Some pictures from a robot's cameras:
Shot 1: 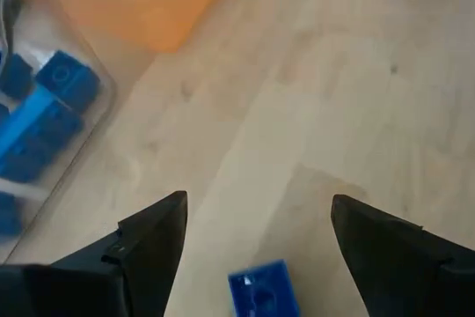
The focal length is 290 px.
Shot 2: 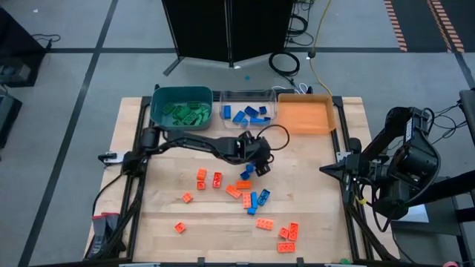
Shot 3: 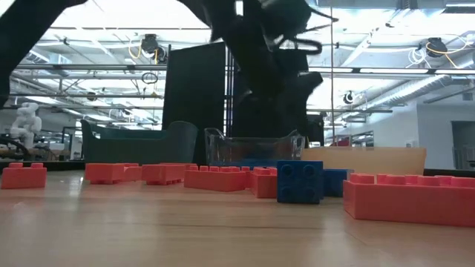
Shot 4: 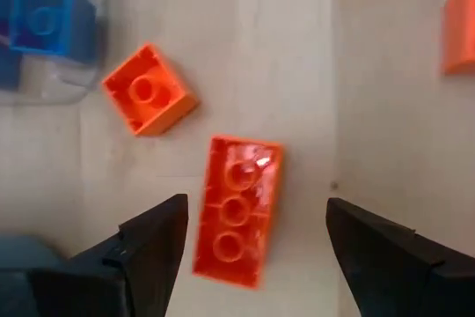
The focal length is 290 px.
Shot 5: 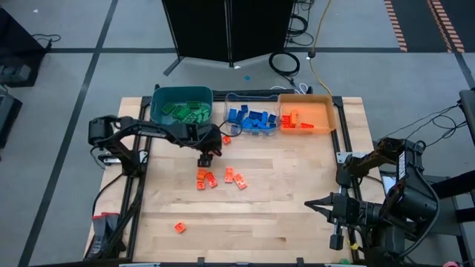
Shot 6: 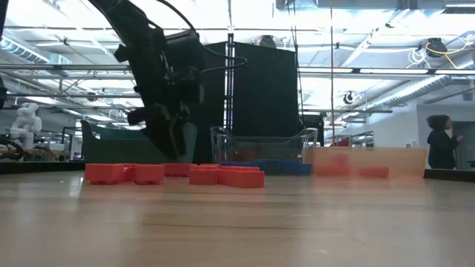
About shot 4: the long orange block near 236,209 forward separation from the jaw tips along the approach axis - 2 centimetres
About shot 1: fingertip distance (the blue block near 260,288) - 6 centimetres
